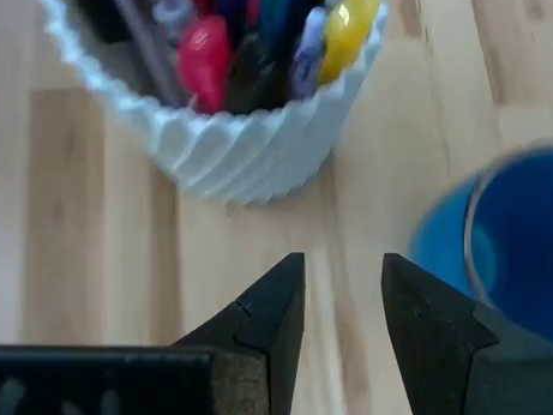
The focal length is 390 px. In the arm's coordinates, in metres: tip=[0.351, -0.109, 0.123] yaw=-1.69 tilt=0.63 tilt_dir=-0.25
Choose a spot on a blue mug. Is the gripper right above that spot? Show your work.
Blue mug: at (544, 240)
Spot straight below the gripper: (310, 293)
Offset right in the picture: about 0.122 m
Offset up in the picture: about 0.026 m
Picture right, in the arm's axes = (cos(yaw), sin(yaw)) = (cos(-1.69), sin(-1.69)) = (-0.119, -0.993)
Picture up, in the arm's axes = (-sin(yaw), cos(yaw)) = (0.993, -0.119)
Move = offset right * picture right + offset up * picture up = 0.122 * (-0.119, -0.993) + 0.026 * (0.993, -0.119) = (0.011, -0.124) m
Target = tip + move = (0.351, -0.109) + (0.011, -0.124) = (0.362, -0.233) m
Length of the move = sqrt(0.011^2 + (-0.124)^2) = 0.124 m
Lined up (within 0.02 m)? 0.124 >= 0.02, so no
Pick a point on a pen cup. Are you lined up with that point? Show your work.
Pen cup: at (236, 158)
Spot straight below the gripper: (310, 293)
Offset right in the picture: about -0.037 m
Offset up in the picture: about 0.046 m
Picture right, in the arm's axes = (cos(yaw), sin(yaw)) = (cos(-1.69), sin(-1.69)) = (-0.119, -0.993)
Picture up, in the arm's axes = (-sin(yaw), cos(yaw)) = (0.993, -0.119)
Move = offset right * picture right + offset up * picture up = -0.037 * (-0.119, -0.993) + 0.046 * (0.993, -0.119) = (0.050, 0.031) m
Target = tip + move = (0.351, -0.109) + (0.050, 0.031) = (0.401, -0.078) m
Length of the move = sqrt(0.050^2 + 0.031^2) = 0.059 m
Lined up (within 0.02 m)? 0.059 >= 0.02, so no
